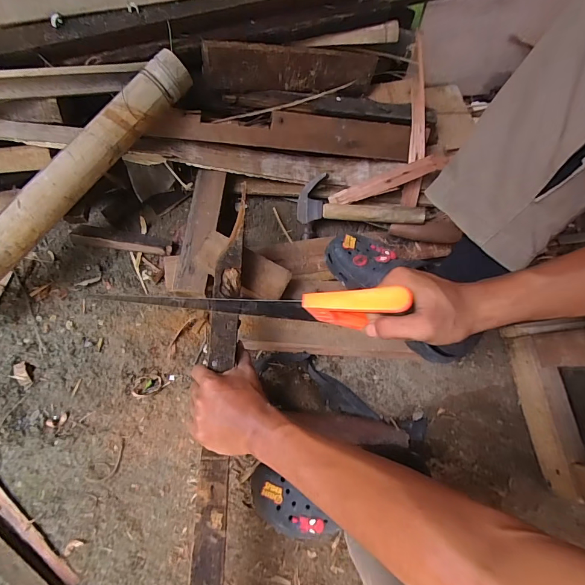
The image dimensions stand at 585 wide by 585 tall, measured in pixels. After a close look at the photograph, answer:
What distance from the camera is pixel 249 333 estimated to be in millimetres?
609

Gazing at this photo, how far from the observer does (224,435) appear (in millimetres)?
411

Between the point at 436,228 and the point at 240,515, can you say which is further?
the point at 436,228

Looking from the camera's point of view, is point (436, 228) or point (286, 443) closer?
point (286, 443)

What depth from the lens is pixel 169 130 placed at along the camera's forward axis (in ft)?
1.85

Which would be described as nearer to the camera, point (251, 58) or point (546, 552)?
point (546, 552)

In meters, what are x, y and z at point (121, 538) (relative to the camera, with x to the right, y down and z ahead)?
(-0.254, 0.359, 0.527)

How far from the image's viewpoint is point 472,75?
0.78 metres

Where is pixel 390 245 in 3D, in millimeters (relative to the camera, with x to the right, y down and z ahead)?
(172, -87, 667)

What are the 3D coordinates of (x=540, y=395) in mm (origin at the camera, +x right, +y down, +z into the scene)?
(384, 158, 622)

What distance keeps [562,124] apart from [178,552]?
713 millimetres

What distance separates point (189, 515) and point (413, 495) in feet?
1.34

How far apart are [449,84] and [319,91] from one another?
1.109 feet

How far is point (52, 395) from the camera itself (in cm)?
57.6

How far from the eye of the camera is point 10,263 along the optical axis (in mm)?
500

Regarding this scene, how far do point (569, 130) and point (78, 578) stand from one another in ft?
2.69

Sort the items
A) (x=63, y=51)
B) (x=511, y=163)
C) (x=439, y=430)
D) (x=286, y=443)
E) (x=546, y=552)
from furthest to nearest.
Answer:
1. (x=439, y=430)
2. (x=63, y=51)
3. (x=511, y=163)
4. (x=286, y=443)
5. (x=546, y=552)

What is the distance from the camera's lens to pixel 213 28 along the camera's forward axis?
55.1 cm

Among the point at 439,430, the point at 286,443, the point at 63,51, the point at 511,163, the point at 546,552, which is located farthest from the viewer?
the point at 439,430

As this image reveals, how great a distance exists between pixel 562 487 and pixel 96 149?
2.808 feet

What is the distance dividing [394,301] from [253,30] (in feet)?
1.69

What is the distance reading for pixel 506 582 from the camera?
21.2cm

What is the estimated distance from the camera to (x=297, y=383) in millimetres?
625
